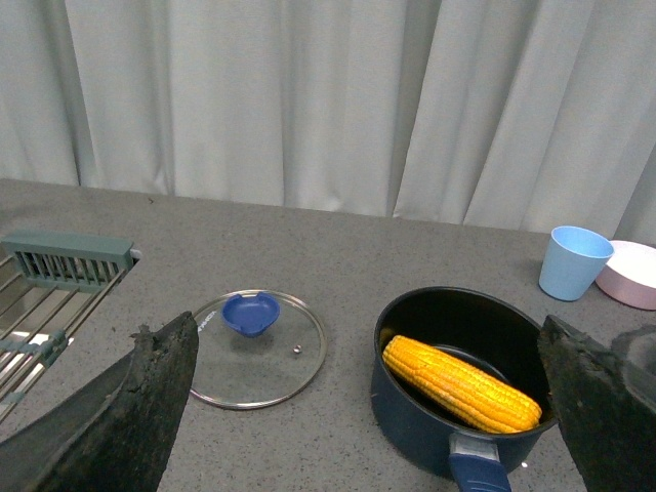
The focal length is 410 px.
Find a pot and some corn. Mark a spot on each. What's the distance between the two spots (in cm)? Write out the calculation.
Pot: at (473, 325), depth ~ 44.0 cm
Corn: at (493, 407), depth ~ 33.3 cm
Offset across the image ~ 5.3 cm
Depth offset = 44.0 - 33.3 = 10.7 cm
Straight-line distance = sqrt(offset across the image**2 + depth offset**2) = sqrt(5.3**2 + 10.7**2) = 11.9 cm
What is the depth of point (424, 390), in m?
0.365
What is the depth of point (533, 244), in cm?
69.0
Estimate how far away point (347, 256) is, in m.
0.625
